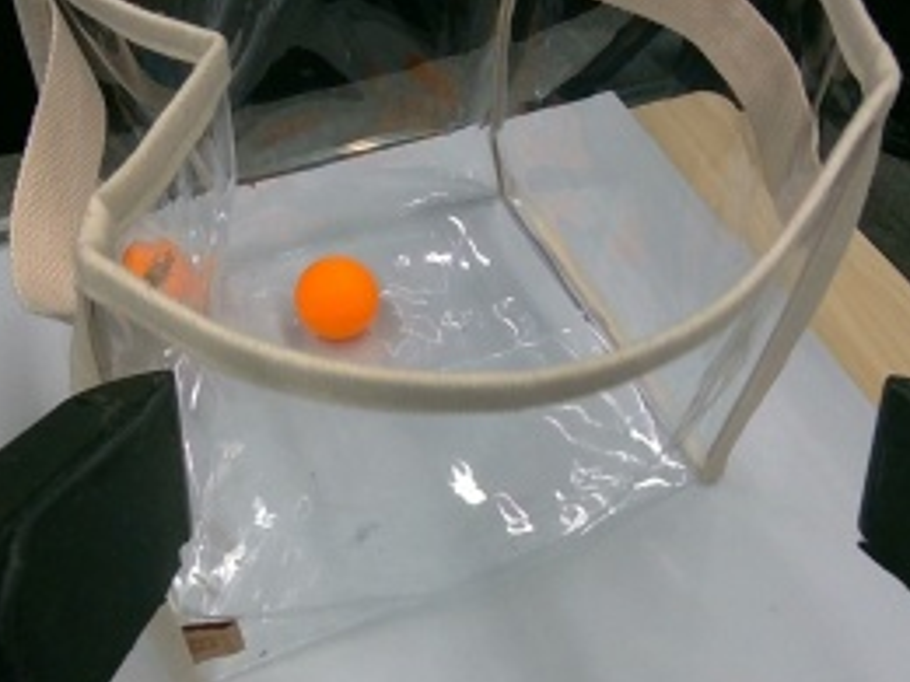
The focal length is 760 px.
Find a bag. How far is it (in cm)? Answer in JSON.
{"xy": [355, 99], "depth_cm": 37.4}
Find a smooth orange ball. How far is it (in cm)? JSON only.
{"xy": [334, 299], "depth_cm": 36.3}
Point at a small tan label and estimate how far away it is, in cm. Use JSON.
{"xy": [211, 638], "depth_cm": 25.9}
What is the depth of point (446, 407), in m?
0.13
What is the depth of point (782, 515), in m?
0.34
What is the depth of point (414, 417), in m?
0.36
